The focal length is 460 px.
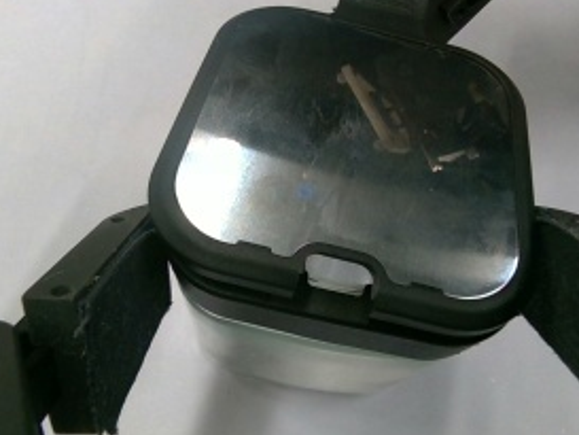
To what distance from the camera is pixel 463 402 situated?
0.155 metres

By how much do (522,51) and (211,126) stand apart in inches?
8.52

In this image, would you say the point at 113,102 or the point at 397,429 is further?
the point at 113,102

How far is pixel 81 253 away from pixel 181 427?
0.293 ft

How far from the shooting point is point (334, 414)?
0.150 m

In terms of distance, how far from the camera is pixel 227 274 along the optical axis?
0.077 m

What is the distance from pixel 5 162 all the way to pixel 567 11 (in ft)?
0.971

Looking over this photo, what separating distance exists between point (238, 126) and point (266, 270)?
0.094ft

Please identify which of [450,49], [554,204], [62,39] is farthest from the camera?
[62,39]

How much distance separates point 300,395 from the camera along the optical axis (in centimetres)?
15.2

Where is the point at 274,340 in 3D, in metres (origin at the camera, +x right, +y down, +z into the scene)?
(-0.003, 0.025, 0.093)

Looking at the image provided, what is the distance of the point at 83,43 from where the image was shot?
0.710 feet

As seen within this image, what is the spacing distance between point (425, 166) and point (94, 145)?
0.151 m

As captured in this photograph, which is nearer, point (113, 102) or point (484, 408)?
point (484, 408)

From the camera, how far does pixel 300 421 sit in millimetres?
148

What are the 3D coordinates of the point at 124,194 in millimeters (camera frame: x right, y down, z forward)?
(-65, -9, 181)

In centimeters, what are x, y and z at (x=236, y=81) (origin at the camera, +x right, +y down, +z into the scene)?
(-1.0, -2.7, 9.1)

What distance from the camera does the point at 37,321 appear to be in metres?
0.067

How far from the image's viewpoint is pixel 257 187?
0.082 m

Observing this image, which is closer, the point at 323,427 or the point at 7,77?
the point at 323,427

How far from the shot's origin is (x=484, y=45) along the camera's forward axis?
239mm

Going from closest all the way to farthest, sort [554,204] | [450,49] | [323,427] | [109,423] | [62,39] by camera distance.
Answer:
[109,423], [450,49], [323,427], [554,204], [62,39]
